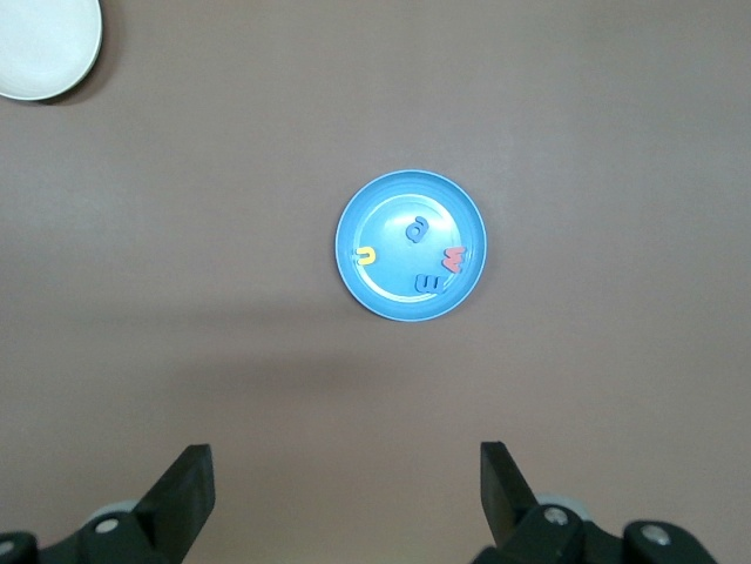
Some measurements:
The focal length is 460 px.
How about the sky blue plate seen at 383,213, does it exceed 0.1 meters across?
yes
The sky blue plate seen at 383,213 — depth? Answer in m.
0.606 meters
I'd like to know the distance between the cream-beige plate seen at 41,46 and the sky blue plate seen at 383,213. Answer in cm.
49.3 centimeters
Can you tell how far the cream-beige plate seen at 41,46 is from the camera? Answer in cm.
58.5 centimeters
